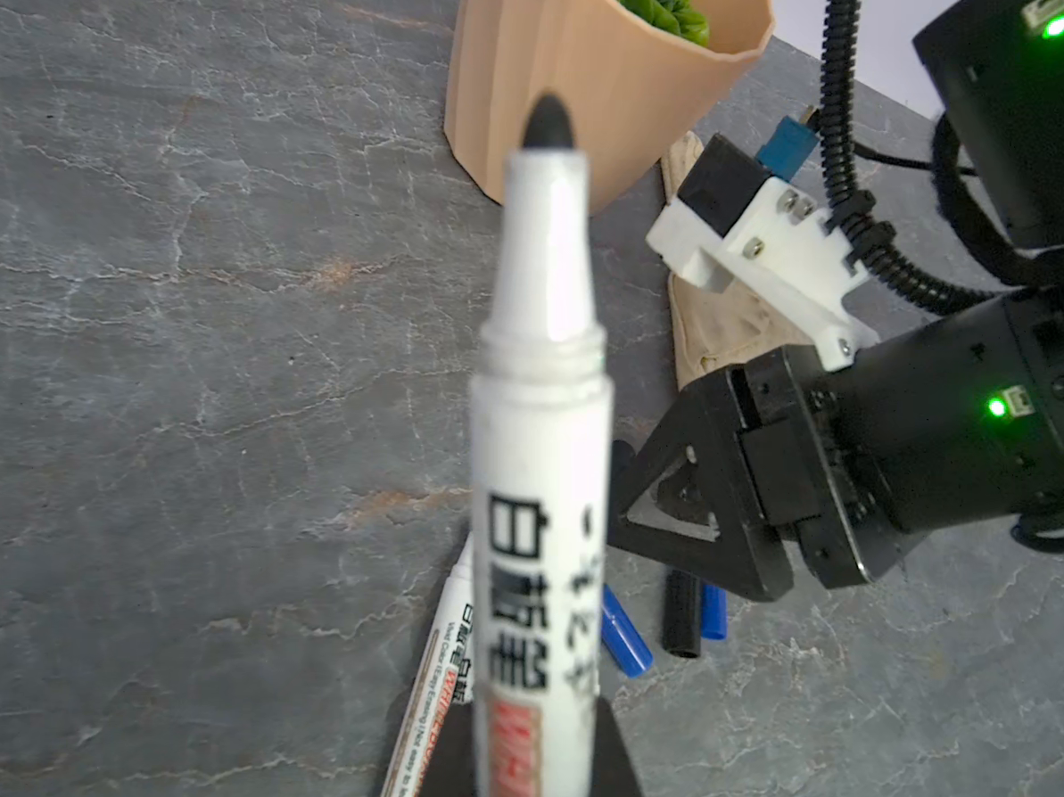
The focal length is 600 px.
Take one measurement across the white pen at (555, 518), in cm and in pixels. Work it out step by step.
True span ~ 1.3 cm
Endpoints: (472, 518), (606, 518)
Apparent span = 606 - 472 = 134 px
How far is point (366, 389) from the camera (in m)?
0.253
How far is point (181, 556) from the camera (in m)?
0.202
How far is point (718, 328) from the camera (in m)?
0.345
